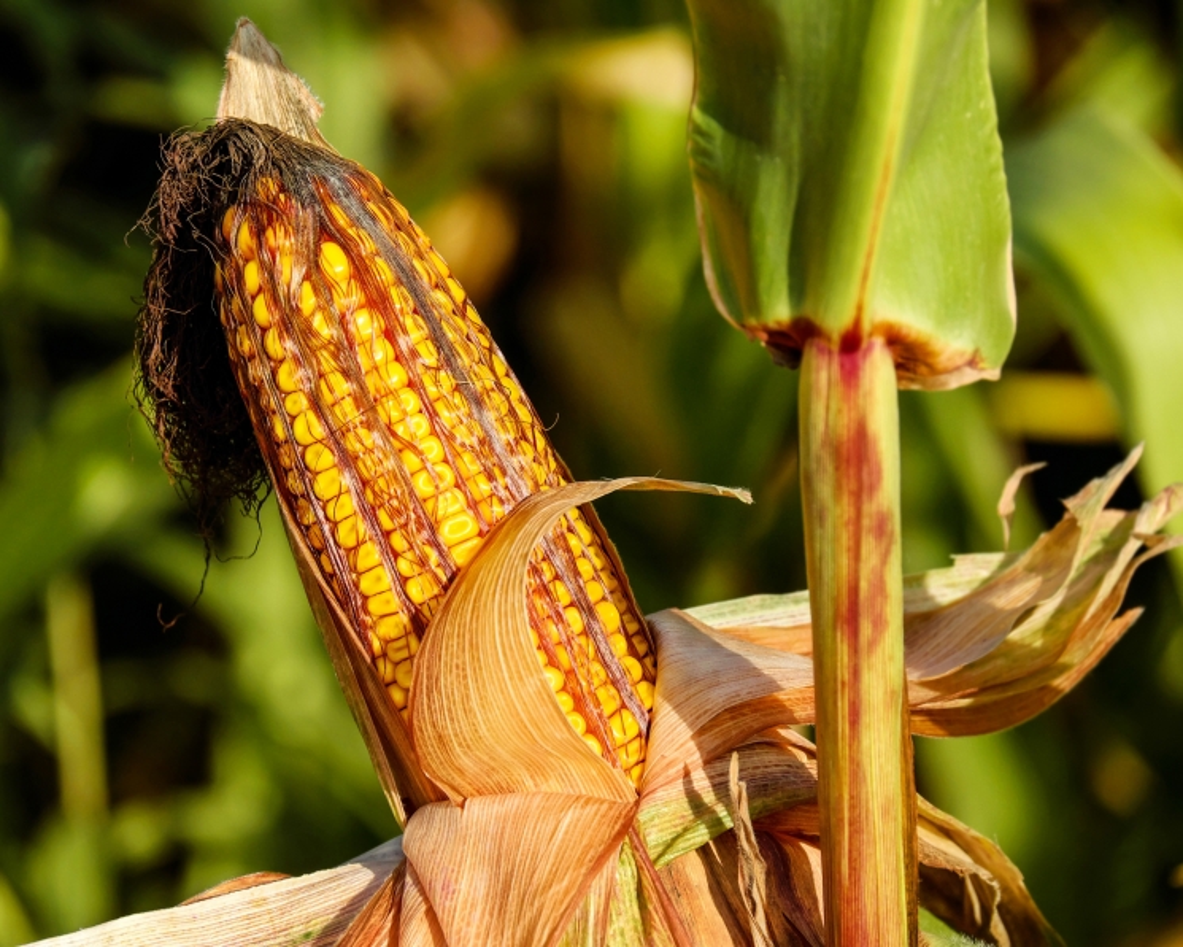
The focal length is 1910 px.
**Question:** The corn cob closer than 20 in to the lens? True or false?
**Answer:** True

**Question:** what depth is the papery husk leaf located at [256, 909] at
**Answer:** Roughly 15.0 in

**Question:** Need the closer of the thick green stalk located at [858, 639] and the husk located at [980, 617] to the camera.
**Answer:** The thick green stalk

**Question:** What's the distance from my viewpoint to the surface at [945, 596]?
**Answer:** Roughly 16.4 in

**Question:** Depth of the surface at [467, 471] from the viewer?
**Answer:** Roughly 14.5 in

**Question:** If I'm looking through this camera, how far away is the surface at [454, 747]?
**Answer:** Roughly 14.2 in

**Question:** How far into the scene is the surface at [944, 602], counting from the camera?
**Answer:** Roughly 16.3 in

